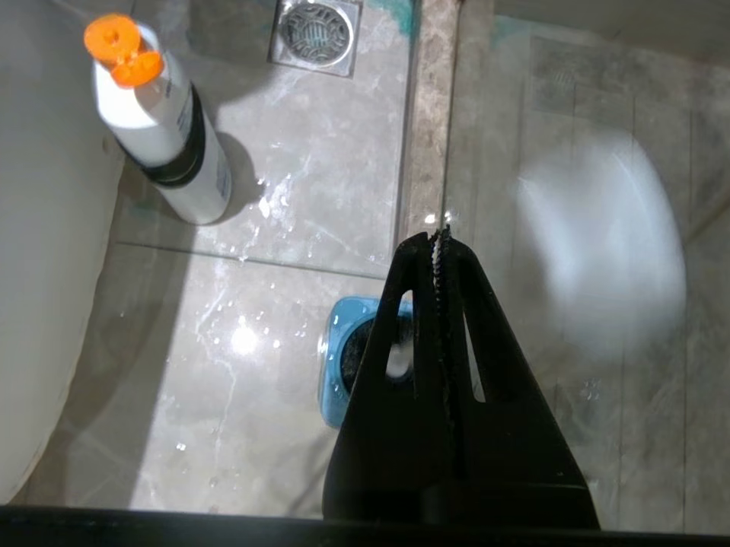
| the spot at pixel (502, 221) depth beyond the orange cap seen at (138, 69) | 268 millimeters |
| the spot at pixel (541, 328) z distance from camera | 544 millimeters |
| distance from the spot at pixel (515, 235) to the orange cap seen at (138, 69) | 416 millimeters |
